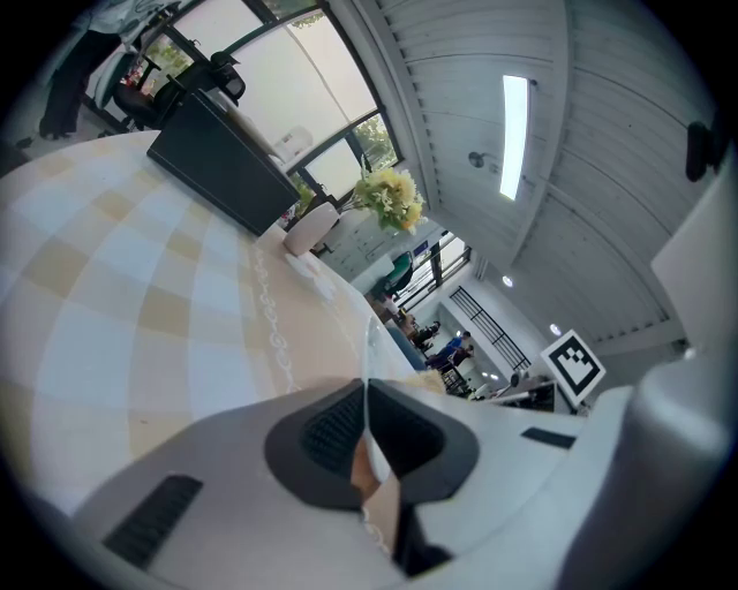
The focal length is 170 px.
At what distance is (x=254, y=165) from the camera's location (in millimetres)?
170

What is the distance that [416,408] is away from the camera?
0.070m

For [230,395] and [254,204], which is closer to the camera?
[230,395]

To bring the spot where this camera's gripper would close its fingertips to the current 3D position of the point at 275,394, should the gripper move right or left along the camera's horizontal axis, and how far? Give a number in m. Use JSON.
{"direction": "left", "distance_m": 0.073}

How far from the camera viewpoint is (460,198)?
2533 mm

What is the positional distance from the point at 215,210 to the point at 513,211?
9.441ft

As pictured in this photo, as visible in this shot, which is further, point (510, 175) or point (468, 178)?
point (468, 178)

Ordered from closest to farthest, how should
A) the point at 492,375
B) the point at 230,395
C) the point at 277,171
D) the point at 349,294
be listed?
1. the point at 230,395
2. the point at 277,171
3. the point at 349,294
4. the point at 492,375

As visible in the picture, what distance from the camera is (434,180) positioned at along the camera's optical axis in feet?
8.748

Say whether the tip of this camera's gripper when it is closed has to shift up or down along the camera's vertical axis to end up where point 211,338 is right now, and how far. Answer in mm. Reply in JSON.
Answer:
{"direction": "up", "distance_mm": 24}

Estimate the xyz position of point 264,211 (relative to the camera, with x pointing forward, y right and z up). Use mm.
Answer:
(224, -153, 123)

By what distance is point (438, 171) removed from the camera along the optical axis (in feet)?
8.102

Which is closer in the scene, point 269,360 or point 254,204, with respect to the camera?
point 269,360

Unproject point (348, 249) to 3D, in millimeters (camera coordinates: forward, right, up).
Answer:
(2546, -278, 658)

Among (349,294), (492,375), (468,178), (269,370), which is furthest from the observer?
(492,375)

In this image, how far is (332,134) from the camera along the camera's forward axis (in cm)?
182.2

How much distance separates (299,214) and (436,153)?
90.81 inches

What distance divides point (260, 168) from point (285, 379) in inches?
9.82

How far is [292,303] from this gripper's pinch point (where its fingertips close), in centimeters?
15.3

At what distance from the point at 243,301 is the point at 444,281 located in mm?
4373

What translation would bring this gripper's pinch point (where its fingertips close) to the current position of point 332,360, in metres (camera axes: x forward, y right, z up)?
(0.092, -0.050, -0.028)

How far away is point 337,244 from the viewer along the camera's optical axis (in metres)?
2.383

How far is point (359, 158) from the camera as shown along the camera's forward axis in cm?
226.1

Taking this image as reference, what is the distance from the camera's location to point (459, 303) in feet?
12.448

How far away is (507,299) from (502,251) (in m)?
1.540

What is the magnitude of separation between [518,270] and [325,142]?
11.774ft

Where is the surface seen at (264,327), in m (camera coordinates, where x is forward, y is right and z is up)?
(0.141, -0.092, -0.031)
